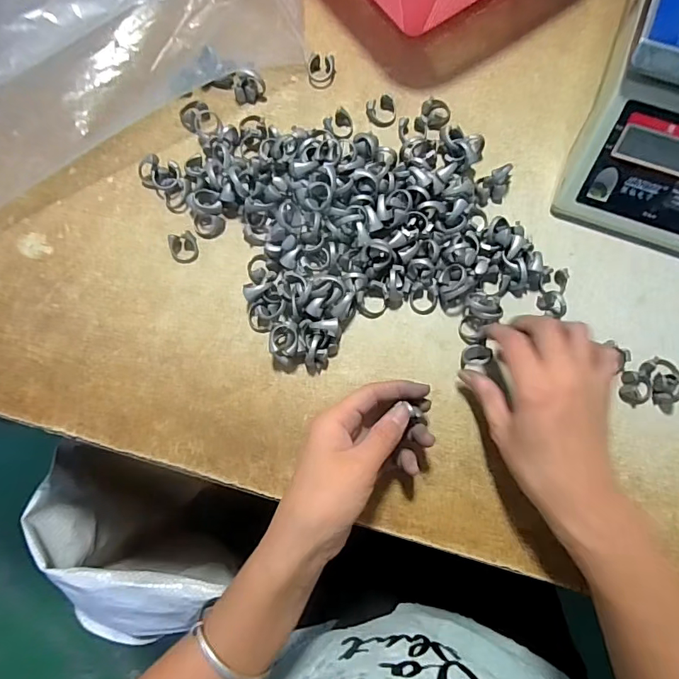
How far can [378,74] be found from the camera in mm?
424

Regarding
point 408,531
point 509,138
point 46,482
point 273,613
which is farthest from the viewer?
point 46,482

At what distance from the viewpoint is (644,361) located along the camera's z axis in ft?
1.163

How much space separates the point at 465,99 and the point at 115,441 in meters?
0.411

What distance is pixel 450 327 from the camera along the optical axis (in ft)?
1.207

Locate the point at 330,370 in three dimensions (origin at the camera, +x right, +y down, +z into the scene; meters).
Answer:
(-0.007, 0.024, 0.363)

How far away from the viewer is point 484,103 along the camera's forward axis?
0.417 metres

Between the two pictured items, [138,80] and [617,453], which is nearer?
[617,453]

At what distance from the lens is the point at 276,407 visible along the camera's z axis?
35.6cm

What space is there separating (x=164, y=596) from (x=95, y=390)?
0.741ft

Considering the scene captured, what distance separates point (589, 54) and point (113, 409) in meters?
0.512

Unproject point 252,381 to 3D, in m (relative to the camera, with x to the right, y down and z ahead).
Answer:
(-0.067, 0.032, 0.361)

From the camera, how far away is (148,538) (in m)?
0.765

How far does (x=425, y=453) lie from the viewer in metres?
0.347

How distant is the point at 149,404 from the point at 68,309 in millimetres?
105

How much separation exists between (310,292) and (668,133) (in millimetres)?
283

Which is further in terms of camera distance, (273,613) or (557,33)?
(557,33)

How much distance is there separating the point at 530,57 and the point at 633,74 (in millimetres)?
135

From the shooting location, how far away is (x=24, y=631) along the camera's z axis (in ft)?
3.533

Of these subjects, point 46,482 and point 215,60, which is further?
point 46,482

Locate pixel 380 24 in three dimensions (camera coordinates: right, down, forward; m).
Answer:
(0.039, -0.294, 0.436)

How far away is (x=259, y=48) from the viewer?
42.6 centimetres

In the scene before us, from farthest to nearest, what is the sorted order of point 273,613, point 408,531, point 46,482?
point 46,482, point 408,531, point 273,613
